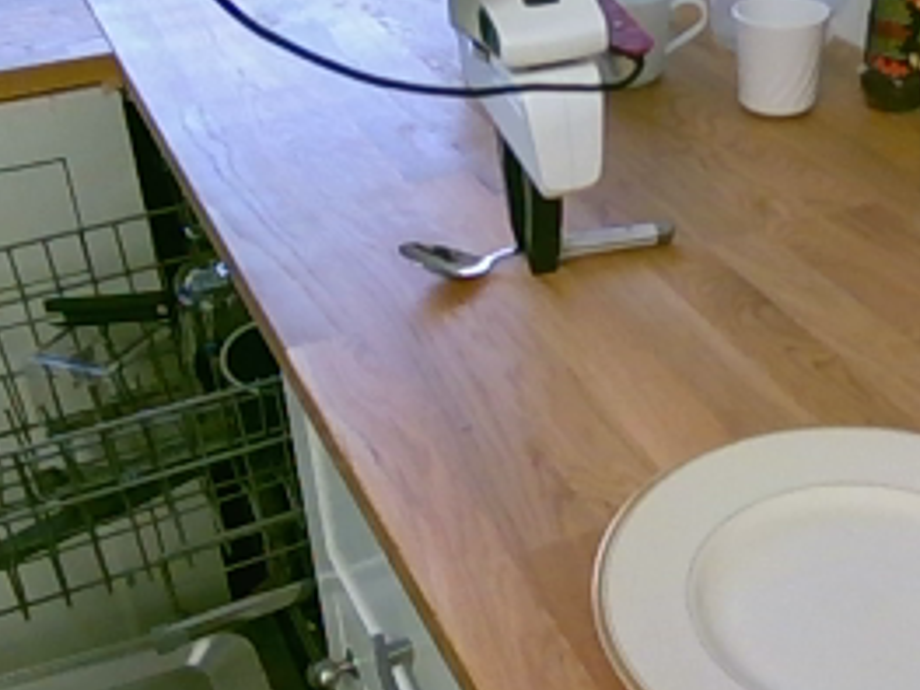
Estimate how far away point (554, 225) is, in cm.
88.7
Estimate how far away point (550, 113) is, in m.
0.777
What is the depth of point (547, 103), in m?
0.775
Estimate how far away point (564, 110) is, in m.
0.779
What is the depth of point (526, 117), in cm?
77.5
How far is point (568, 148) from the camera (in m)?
0.789
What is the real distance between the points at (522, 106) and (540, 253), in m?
0.145
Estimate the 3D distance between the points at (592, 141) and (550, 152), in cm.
2.6
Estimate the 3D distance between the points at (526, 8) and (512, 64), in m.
0.037
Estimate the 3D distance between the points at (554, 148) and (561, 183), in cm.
2.3
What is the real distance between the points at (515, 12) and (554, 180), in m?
0.098
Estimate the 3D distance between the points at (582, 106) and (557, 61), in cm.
3.0
